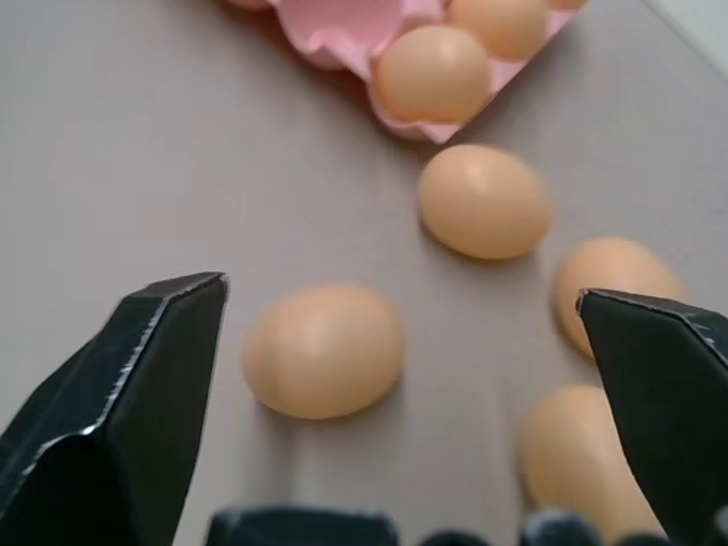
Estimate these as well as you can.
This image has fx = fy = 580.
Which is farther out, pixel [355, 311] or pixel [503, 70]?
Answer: Pixel [503, 70]
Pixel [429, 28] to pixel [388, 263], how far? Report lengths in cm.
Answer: 8.5 cm
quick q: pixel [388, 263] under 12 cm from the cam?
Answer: Nope
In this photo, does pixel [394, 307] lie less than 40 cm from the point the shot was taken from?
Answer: Yep
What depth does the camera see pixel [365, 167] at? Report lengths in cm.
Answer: 21.7 cm
